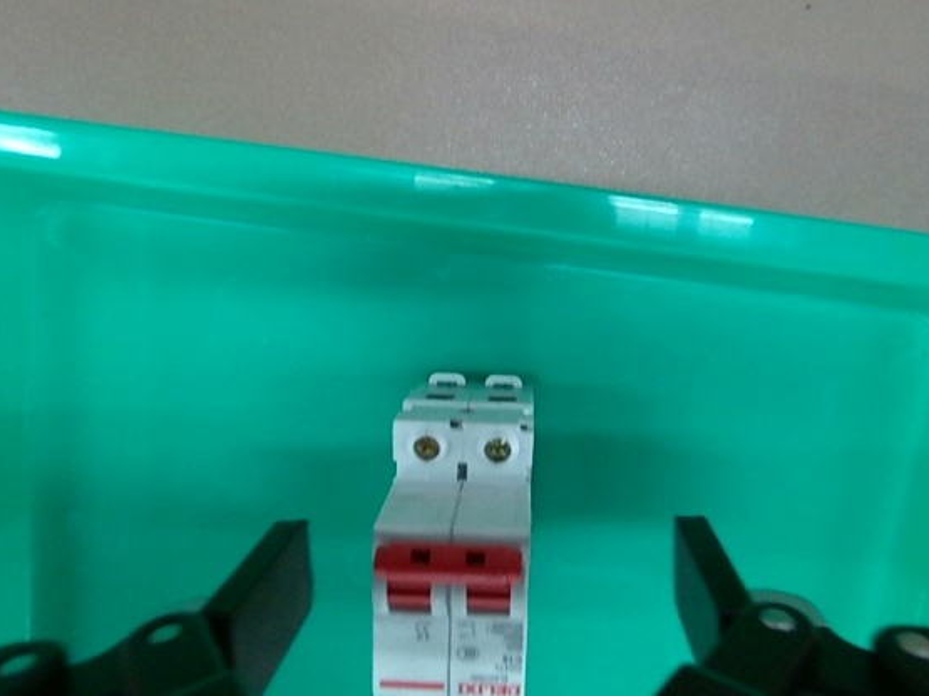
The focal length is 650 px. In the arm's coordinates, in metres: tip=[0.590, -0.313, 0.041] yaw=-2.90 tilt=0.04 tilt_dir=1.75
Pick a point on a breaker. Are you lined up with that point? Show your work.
Breaker: at (456, 537)
Going straight down, the gripper lands at: (491, 532)
Offset right in the picture ≈ -0.006 m
Offset up in the picture ≈ 0.010 m
Picture right, in the arm's axes = (cos(yaw), sin(yaw)) = (cos(-2.90), sin(-2.90)) = (-0.971, -0.239)
Picture up, in the arm's axes = (-sin(yaw), cos(yaw)) = (0.239, -0.971)
Move = offset right × picture right + offset up × picture up = -0.006 × (-0.971, -0.239) + 0.010 × (0.239, -0.971) = (0.008, -0.008) m
Goal = tip + move = (0.590, -0.313) + (0.008, -0.008) = (0.598, -0.321) m
Length of the move = √(0.008² + (-0.008)²) = 0.011 m
Lined up (within 0.02 m)? 0.011 < 0.02, so yes
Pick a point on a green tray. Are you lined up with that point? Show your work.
Green tray: at (749, 378)
Going straight down, the gripper lands at: (491, 532)
Offset right in the picture ≈ 0.079 m
Offset up in the picture ≈ 0.026 m
Picture right, in the arm's axes = (cos(yaw), sin(yaw)) = (cos(-2.90), sin(-2.90)) = (-0.971, -0.239)
Picture up, in the arm's axes = (-sin(yaw), cos(yaw)) = (0.239, -0.971)
Move = offset right × picture right + offset up × picture up = 0.079 × (-0.971, -0.239) + 0.026 × (0.239, -0.971) = (-0.070, -0.044) m
Goal = tip + move = (0.590, -0.313) + (-0.070, -0.044) = (0.520, -0.357) m
Length of the move = √((-0.070)² + (-0.044)²) = 0.083 m
Lined up (within 0.02 m)? 0.083 ≥ 0.02, so no
